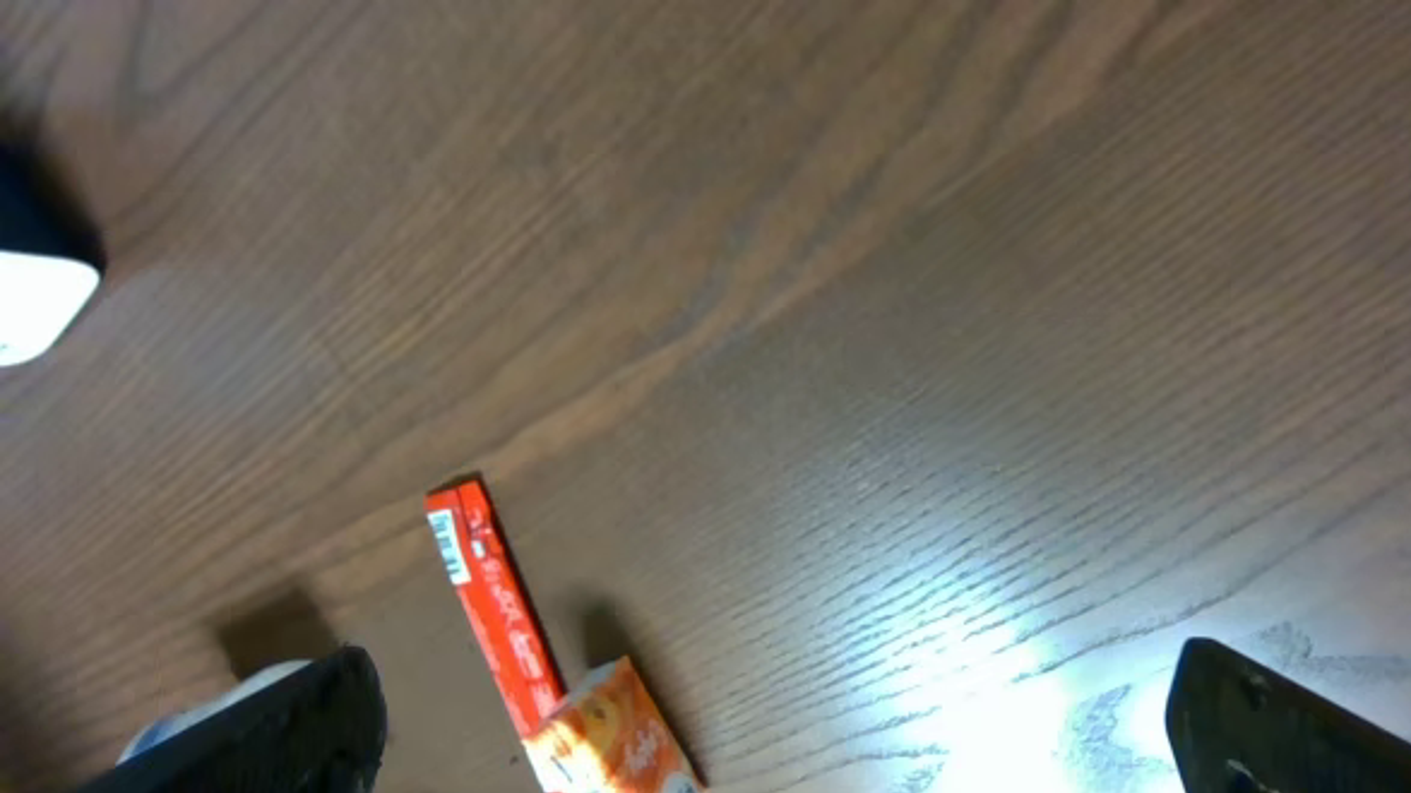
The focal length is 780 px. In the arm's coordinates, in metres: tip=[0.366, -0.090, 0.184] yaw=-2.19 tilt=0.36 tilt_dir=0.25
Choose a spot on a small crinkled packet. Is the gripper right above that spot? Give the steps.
Small crinkled packet: at (606, 755)
Spot straight below the gripper: (918, 424)
Gap right in the image ≈ -0.107 m
Gap up in the image ≈ -0.127 m
Image right, in the arm's axes = (cos(yaw), sin(yaw)) = (cos(-2.19), sin(-2.19)) = (-0.580, -0.814)
Image up, in the arm's axes = (-sin(yaw), cos(yaw)) = (0.814, -0.580)
Move = gap right * image right + gap up * image up = -0.107 * (-0.580, -0.814) + (-0.127) * (0.814, -0.580) = (-0.041, 0.161) m
Target = tip + move = (0.366, -0.090) + (-0.041, 0.161) = (0.325, 0.071) m
Distance to move = sqrt((-0.041)^2 + 0.161^2) = 0.166 m
Lined up (within 0.02 m)? 0.166 >= 0.02, so no
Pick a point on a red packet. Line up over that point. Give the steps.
Red packet: at (462, 517)
Spot straight below the gripper: (918, 424)
Gap right in the image ≈ -0.192 m
Gap up in the image ≈ -0.051 m
Image right, in the arm's axes = (cos(yaw), sin(yaw)) = (cos(-2.19), sin(-2.19)) = (-0.580, -0.814)
Image up, in the arm's axes = (-sin(yaw), cos(yaw)) = (0.814, -0.580)
Move = gap right * image right + gap up * image up = -0.192 * (-0.580, -0.814) + (-0.051) * (0.814, -0.580) = (0.070, 0.186) m
Target = tip + move = (0.366, -0.090) + (0.070, 0.186) = (0.436, 0.096) m
Distance to move = sqrt(0.070^2 + 0.186^2) = 0.199 m
Lined up before the move (within 0.02 m)? 0.199 >= 0.02, so no
